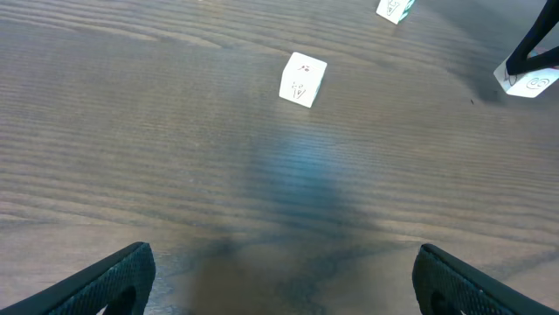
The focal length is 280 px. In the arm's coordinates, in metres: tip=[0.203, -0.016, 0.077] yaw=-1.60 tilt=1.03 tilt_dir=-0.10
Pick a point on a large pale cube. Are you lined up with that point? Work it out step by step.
Large pale cube: pixel (527, 84)
Spot straight below the gripper: (260, 293)
Error right in the image ≈ 0.214 m
Error up in the image ≈ 0.160 m
Image right, in the arm's axes = (cos(yaw), sin(yaw)) = (cos(-1.60), sin(-1.60)) = (-0.029, -1.000)
Image up, in the arm's axes = (-sin(yaw), cos(yaw)) = (1.000, -0.029)
Move = error right * image right + error up * image up = 0.214 * (-0.029, -1.000) + 0.160 * (1.000, -0.029) = (0.154, -0.219) m
Goal = tip + move = (0.203, -0.016) + (0.154, -0.219) = (0.357, -0.235) m
Distance to move = sqrt(0.154^2 + (-0.219)^2) = 0.268 m
Lined up (within 0.02 m)? 0.268 >= 0.02, so no
